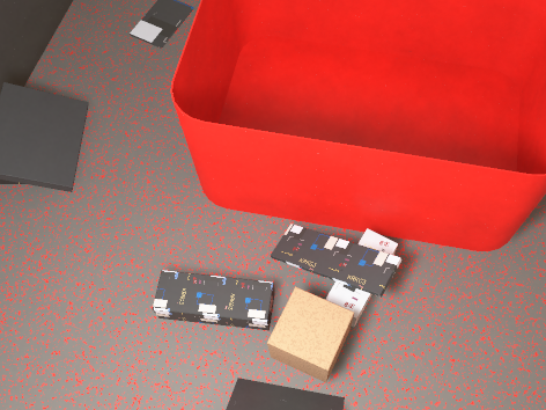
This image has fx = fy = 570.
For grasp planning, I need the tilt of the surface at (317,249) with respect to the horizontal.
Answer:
22 degrees
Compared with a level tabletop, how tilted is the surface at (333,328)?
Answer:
0 degrees
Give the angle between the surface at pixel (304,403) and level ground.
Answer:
38 degrees
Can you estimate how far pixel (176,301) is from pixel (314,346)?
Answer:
15.9 cm
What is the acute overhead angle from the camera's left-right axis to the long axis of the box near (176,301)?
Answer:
8 degrees
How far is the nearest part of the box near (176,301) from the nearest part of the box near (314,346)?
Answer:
1.5 cm
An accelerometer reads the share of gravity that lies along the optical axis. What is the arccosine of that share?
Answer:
29 degrees
